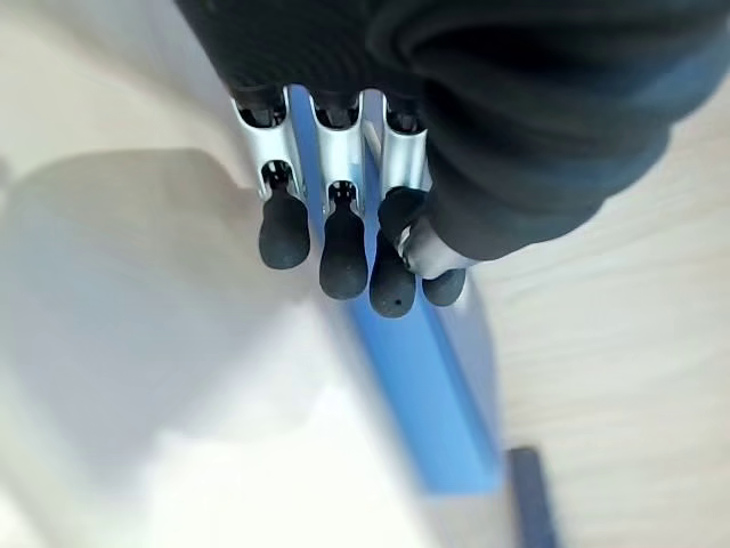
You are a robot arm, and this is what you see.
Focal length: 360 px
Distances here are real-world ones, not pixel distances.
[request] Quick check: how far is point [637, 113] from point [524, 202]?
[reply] 0.02m
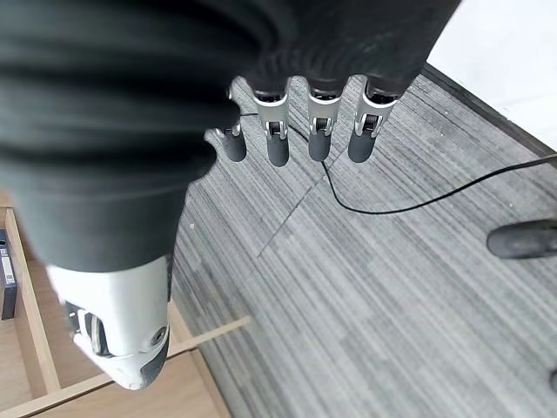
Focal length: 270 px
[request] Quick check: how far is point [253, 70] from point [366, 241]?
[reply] 0.67m
